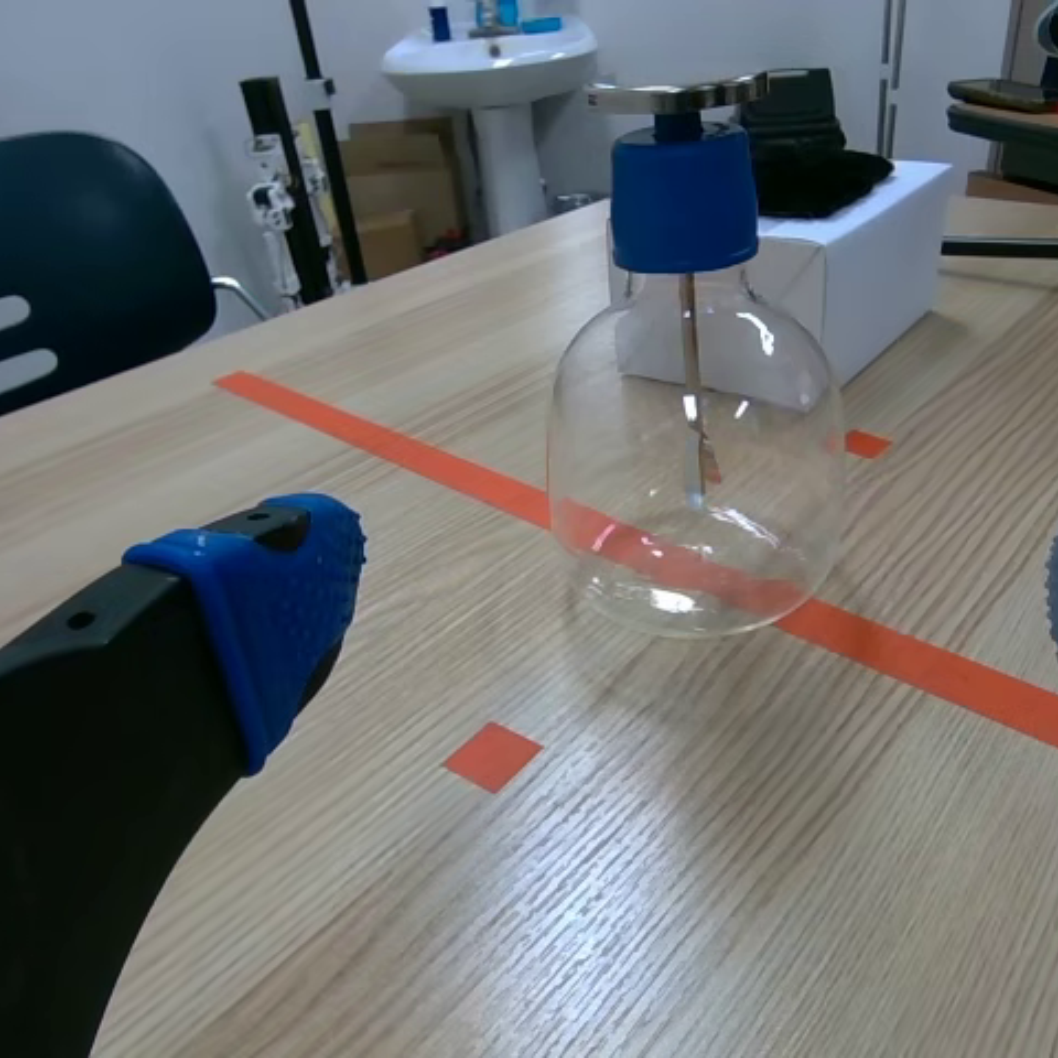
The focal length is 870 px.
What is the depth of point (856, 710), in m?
0.242
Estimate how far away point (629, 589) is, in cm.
25.1
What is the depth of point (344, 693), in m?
0.261
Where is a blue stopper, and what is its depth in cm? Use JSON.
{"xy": [682, 192], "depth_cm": 21.6}
